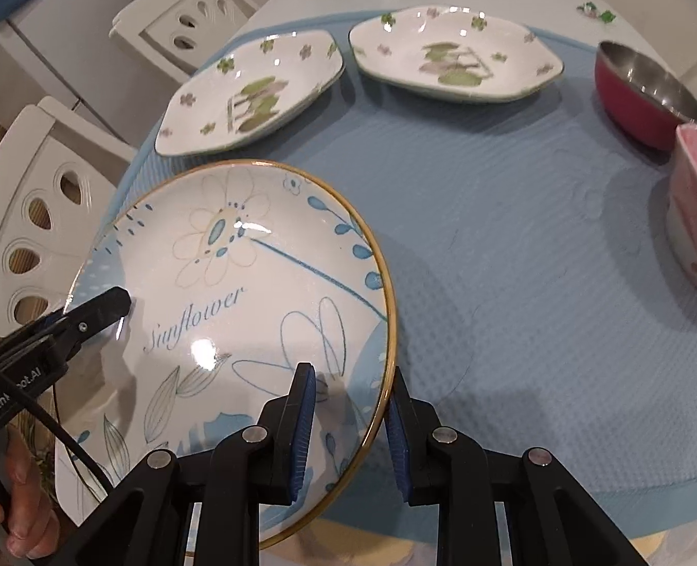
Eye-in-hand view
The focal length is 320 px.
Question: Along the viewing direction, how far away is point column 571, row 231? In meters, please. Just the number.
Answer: 0.163

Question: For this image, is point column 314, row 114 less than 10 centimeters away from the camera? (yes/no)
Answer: no

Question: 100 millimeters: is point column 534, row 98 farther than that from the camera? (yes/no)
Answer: yes

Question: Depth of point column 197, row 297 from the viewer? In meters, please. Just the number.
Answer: 0.158

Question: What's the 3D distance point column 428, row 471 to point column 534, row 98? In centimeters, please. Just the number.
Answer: 28.4

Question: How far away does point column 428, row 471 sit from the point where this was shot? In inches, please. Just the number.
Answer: 2.6

